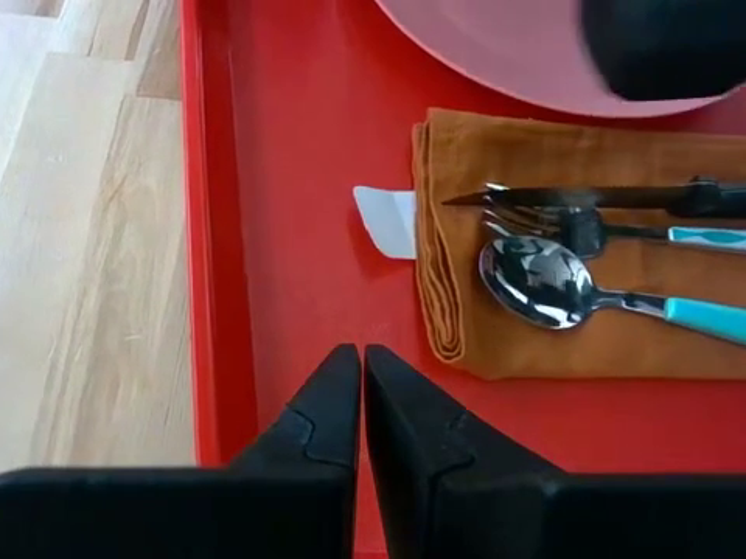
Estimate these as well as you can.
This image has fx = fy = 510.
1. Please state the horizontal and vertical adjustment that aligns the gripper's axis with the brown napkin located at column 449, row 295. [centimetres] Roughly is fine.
Move 4 centimetres right and 2 centimetres down.
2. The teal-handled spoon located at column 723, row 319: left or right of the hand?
Pretty sure it's right.
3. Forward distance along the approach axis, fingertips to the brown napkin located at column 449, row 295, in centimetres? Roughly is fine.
About 10 centimetres along the axis.
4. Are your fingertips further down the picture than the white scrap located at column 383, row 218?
Yes.
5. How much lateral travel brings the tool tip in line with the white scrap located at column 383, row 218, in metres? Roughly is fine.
Maybe 0.02 metres right.
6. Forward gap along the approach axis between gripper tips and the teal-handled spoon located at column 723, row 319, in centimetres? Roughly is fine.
10 centimetres in the pointing direction.
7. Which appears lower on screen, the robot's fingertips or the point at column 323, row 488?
The point at column 323, row 488 is lower in the picture.
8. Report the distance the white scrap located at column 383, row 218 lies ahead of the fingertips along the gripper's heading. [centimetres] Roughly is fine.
That'd be 14 centimetres.
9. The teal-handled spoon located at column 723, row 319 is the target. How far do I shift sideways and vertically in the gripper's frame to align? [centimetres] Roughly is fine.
Shift 17 centimetres right and 3 centimetres down.
